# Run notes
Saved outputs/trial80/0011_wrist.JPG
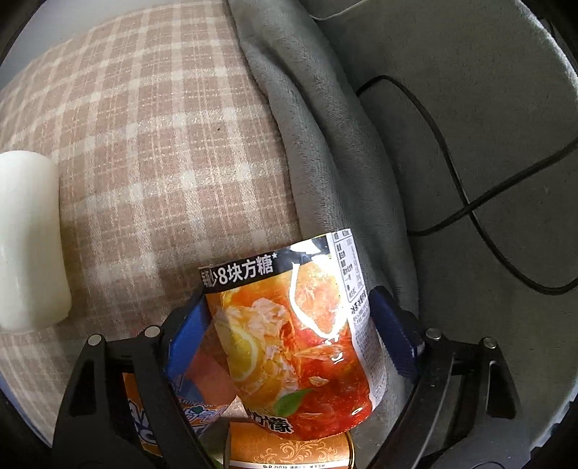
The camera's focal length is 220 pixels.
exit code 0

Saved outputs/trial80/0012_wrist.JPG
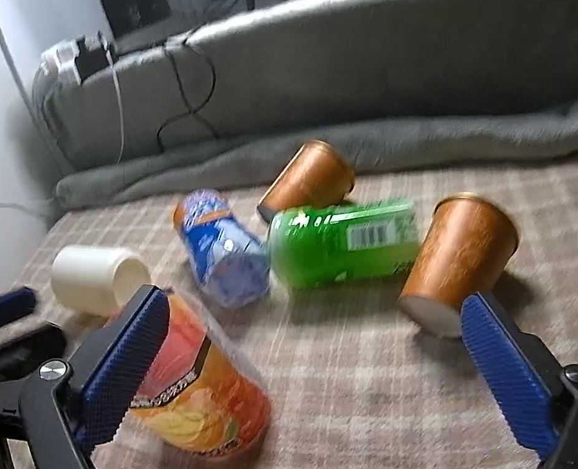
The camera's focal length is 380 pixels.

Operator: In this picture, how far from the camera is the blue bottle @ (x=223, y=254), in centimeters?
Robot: Approximately 29.4 centimeters
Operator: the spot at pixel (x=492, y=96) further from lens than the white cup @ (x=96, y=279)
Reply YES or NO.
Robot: YES
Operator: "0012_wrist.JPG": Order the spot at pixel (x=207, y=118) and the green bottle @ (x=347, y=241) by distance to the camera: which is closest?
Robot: The green bottle @ (x=347, y=241)
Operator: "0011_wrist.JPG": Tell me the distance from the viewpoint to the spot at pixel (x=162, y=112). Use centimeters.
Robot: Approximately 11.6 centimeters
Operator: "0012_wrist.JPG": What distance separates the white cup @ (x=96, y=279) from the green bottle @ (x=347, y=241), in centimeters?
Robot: Approximately 22.8 centimeters
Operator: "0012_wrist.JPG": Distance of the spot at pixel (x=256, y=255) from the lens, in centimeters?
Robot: Approximately 30.8 centimeters
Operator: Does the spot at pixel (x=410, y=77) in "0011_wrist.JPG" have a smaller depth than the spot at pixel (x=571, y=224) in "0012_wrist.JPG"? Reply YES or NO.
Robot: YES
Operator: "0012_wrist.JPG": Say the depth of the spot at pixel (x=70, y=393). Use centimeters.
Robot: Approximately 7.0 centimeters
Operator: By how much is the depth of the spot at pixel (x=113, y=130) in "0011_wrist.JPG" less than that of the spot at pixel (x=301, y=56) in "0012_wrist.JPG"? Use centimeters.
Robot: 29.9 centimeters
